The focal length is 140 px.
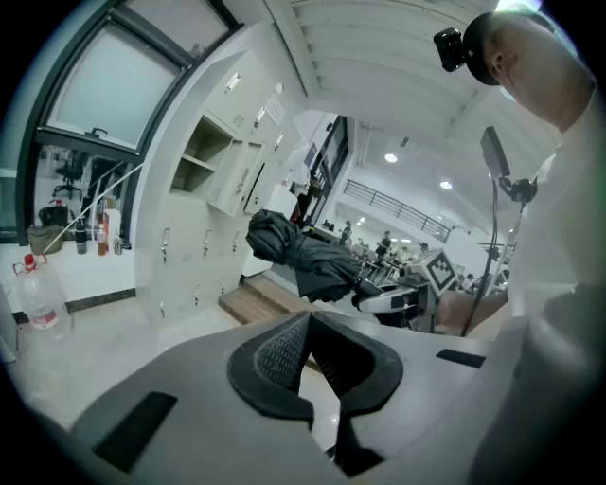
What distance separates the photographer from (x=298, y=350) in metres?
0.086

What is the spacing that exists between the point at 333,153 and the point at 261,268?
4.438 m

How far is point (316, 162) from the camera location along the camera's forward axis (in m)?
3.285

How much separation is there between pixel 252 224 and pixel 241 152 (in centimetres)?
68.9

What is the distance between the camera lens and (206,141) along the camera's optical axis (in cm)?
79.5

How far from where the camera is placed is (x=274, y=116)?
834 millimetres

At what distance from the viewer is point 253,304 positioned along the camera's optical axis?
135.4 centimetres

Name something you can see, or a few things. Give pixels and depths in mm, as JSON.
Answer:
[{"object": "umbrella", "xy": [303, 252], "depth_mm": 234}]

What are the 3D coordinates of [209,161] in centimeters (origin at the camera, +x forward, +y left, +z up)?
(77.2, 63.1, 53.4)

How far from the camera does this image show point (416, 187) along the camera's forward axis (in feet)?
16.997

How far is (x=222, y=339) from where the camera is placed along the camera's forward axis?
0.201 feet

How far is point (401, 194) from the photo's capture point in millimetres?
5428

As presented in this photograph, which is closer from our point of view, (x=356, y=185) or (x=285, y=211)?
(x=285, y=211)

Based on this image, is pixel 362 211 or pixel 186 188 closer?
pixel 186 188

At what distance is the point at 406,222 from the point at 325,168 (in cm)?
425.0

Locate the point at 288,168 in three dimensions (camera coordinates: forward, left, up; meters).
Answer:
(1.331, 0.166, 0.739)

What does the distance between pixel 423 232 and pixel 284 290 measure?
6.500m

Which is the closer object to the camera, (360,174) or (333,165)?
(333,165)
